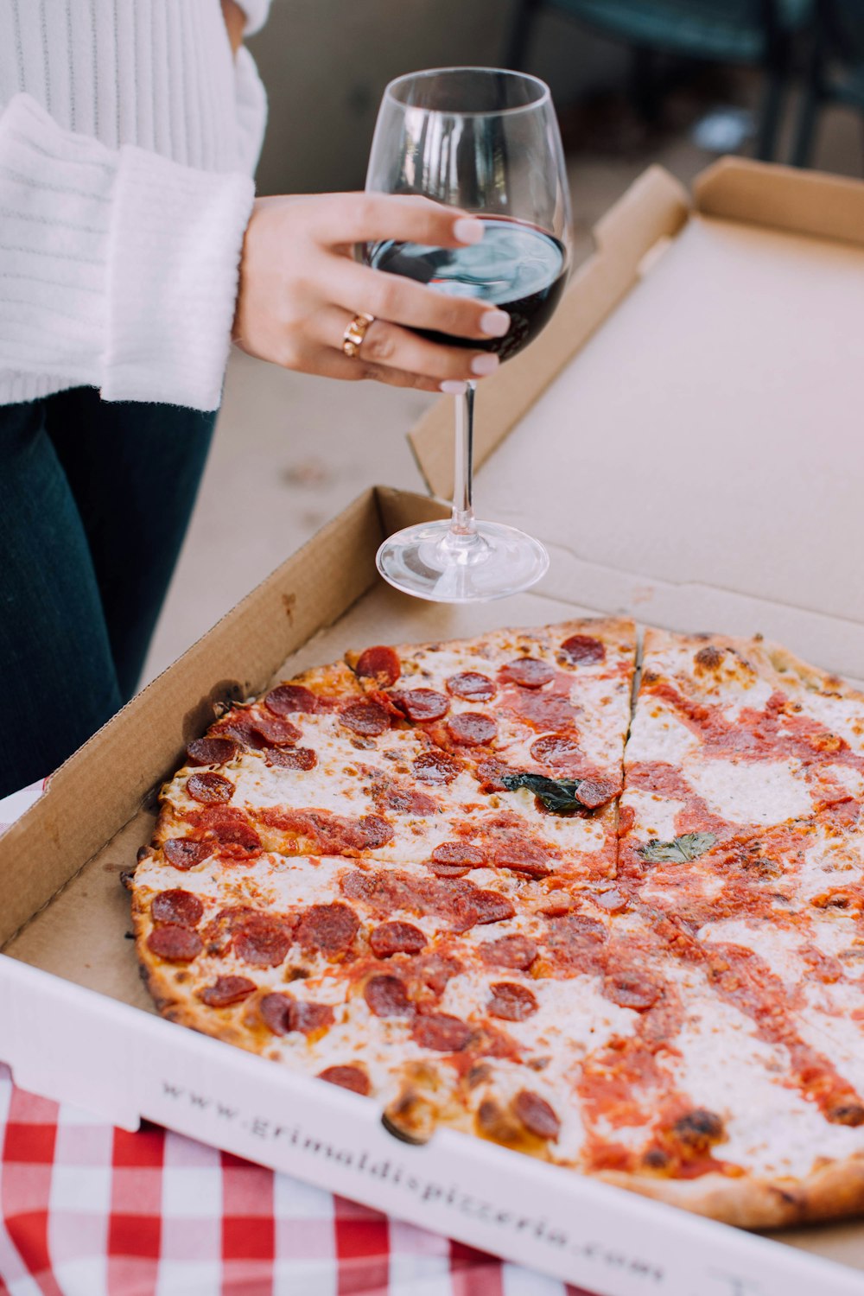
Operator: Calculate the distance from the point at (x=250, y=924) to the sweater sleeve cuff at (x=173, y=280).
(A) 0.262m (B) 0.506m
Robot: (A) 0.262m
Operator: Kindly provide the distance between the wine glass at (x=504, y=270) and the wine glass base at (x=461, y=562).
(A) 0.116m (B) 0.080m (C) 0.168m
Robot: (C) 0.168m
Operator: Give me the range from the camera to the wine glass stem.
(A) 0.825m (B) 0.376m (C) 1.812m (D) 3.981m
Robot: (A) 0.825m
